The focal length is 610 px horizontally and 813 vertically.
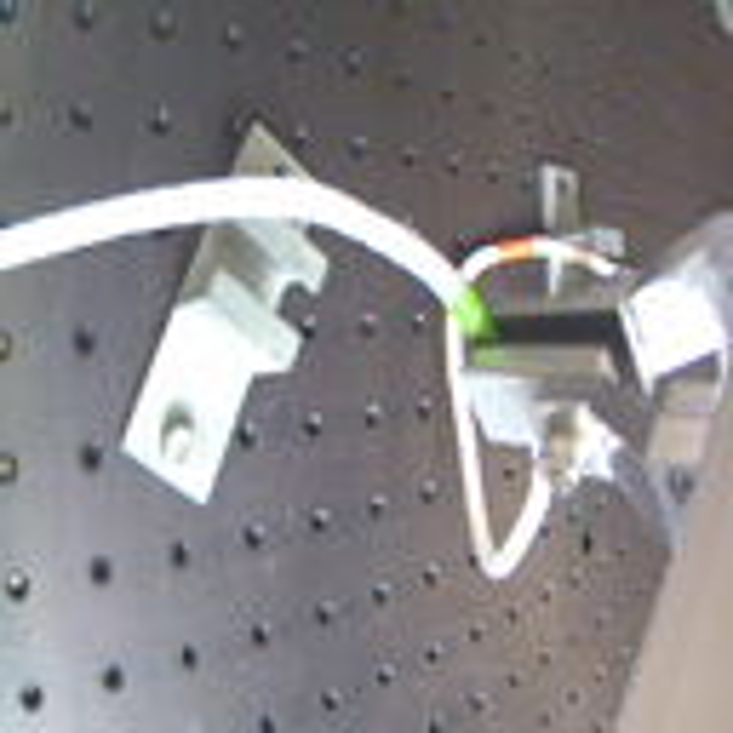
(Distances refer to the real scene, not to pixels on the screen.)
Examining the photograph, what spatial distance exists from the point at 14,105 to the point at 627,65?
1.104 feet

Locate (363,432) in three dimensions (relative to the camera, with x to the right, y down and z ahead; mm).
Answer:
(0, 16, 213)

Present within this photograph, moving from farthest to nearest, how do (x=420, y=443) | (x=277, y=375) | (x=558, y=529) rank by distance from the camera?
(x=558, y=529) > (x=420, y=443) > (x=277, y=375)

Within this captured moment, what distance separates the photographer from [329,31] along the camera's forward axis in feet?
0.686

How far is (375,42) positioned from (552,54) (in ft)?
0.393

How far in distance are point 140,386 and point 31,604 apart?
5.6 centimetres

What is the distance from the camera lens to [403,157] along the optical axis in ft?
0.759

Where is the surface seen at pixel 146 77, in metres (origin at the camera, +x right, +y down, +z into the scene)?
(-0.066, -0.067, 0.169)

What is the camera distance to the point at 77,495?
0.155 meters

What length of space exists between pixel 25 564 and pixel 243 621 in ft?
0.225

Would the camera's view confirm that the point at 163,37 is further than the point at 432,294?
No

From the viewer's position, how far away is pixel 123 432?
0.164 metres

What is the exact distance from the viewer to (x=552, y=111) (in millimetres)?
288

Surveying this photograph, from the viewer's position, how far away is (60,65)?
0.505 feet

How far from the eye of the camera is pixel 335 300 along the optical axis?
0.680ft

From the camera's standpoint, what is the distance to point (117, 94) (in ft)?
0.538

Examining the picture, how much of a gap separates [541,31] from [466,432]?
0.541 feet

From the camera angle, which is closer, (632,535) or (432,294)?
(432,294)

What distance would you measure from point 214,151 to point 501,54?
151 mm

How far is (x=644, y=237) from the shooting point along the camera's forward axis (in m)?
0.341

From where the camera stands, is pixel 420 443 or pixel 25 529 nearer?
pixel 25 529

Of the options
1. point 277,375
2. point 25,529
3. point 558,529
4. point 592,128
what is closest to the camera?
point 25,529

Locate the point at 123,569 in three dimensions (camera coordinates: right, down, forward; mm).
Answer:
(-69, 43, 162)
